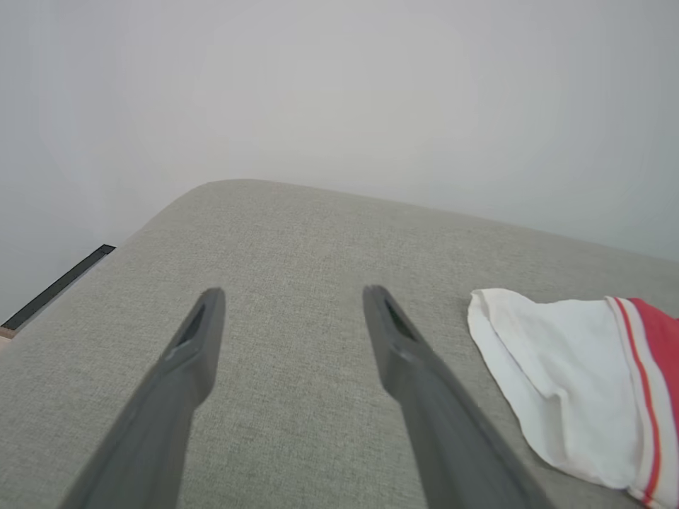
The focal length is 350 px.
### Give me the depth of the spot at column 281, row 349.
9.3 in, roughly.

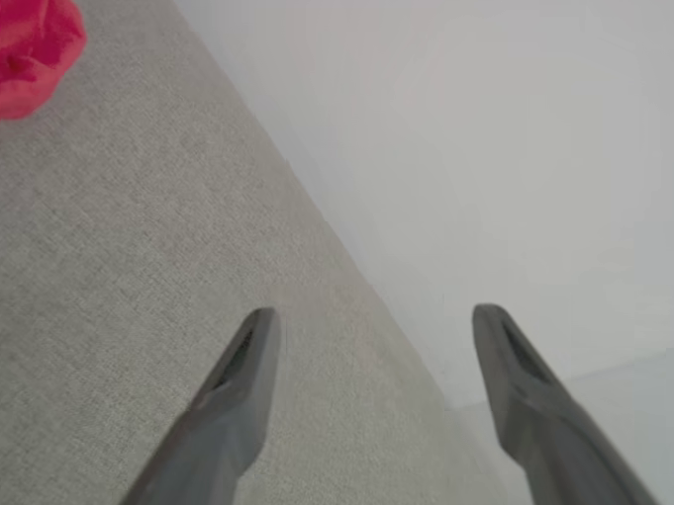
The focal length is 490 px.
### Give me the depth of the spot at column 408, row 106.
22.1 in, roughly.

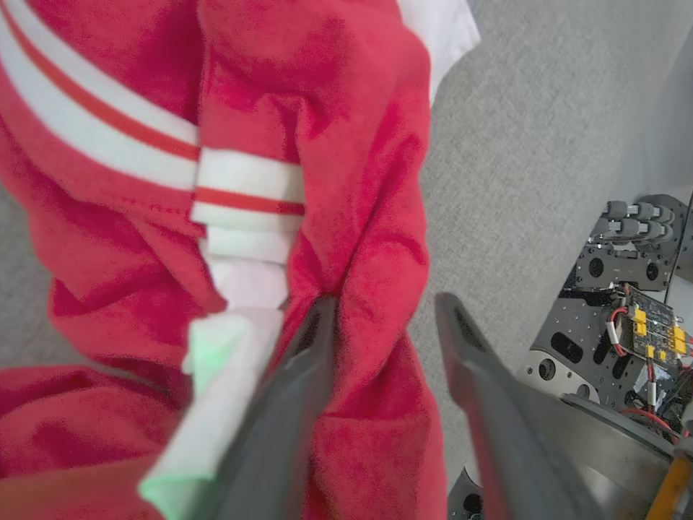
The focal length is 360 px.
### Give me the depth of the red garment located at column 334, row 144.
3.8 in, roughly.

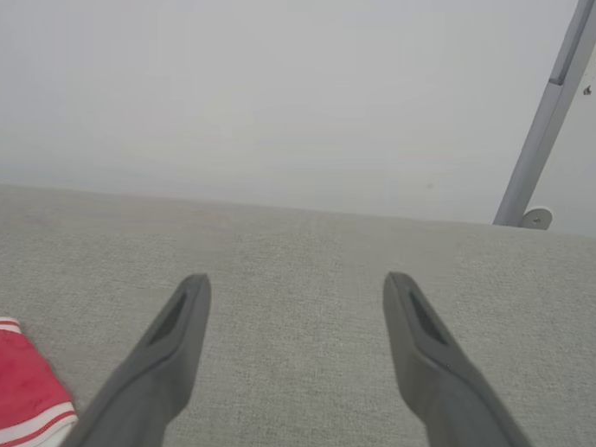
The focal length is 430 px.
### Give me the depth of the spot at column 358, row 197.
24.2 in, roughly.

